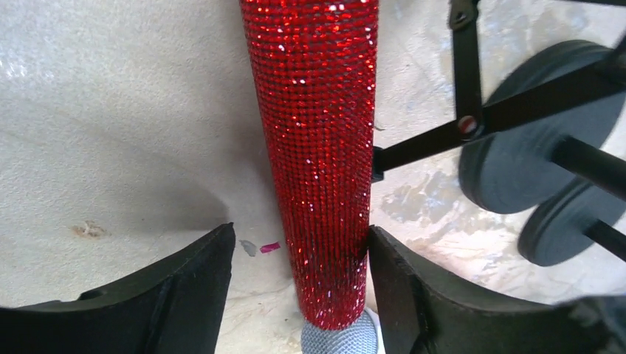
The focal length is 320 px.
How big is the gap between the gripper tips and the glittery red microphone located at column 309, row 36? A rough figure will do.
9 centimeters
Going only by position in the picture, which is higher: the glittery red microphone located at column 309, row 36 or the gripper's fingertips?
the glittery red microphone located at column 309, row 36
